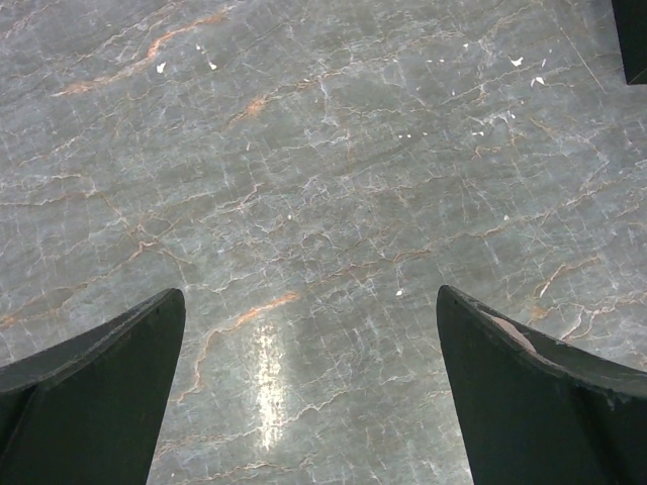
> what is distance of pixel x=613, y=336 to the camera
33.3 centimetres
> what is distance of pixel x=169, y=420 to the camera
32.8 centimetres
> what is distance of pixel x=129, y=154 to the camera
37.3 centimetres
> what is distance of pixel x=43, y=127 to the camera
38.0 centimetres
